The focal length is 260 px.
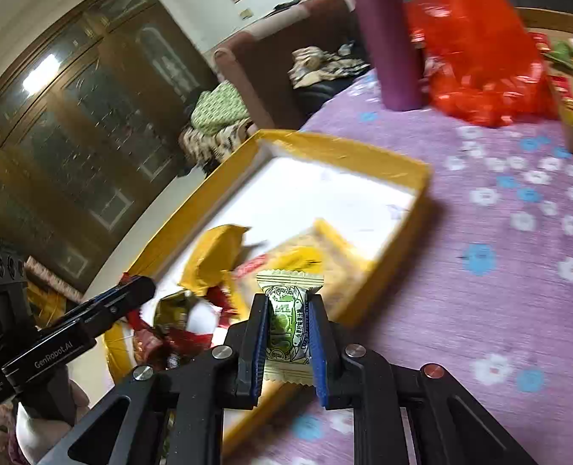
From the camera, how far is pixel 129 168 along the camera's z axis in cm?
247.5

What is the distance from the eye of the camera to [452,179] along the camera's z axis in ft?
0.652

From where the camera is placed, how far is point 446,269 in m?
0.160

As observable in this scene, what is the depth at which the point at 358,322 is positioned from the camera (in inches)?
6.59

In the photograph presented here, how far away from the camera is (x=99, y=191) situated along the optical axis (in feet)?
7.580

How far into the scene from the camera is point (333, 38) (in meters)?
1.208

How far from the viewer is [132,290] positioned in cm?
16.0

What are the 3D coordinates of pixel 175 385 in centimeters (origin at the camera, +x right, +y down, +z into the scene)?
(-3.4, 4.7, 6.5)

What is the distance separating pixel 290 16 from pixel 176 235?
4.416 ft

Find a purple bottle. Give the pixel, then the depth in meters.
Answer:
[385, 31], 0.218 meters

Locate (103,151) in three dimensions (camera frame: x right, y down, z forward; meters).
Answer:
(-1.956, -0.864, 2.202)

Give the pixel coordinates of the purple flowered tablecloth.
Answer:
(512, 282)

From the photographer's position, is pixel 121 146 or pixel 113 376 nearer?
pixel 113 376

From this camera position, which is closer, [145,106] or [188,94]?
[145,106]

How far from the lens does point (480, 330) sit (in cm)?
12.4

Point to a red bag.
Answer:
(474, 40)

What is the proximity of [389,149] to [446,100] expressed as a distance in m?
0.097

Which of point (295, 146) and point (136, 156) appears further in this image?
point (136, 156)

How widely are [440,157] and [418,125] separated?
2.48 inches

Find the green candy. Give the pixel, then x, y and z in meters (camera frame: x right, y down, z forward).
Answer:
(288, 324), at (0.001, 0.040, 0.110)

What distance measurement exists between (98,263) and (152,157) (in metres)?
1.405
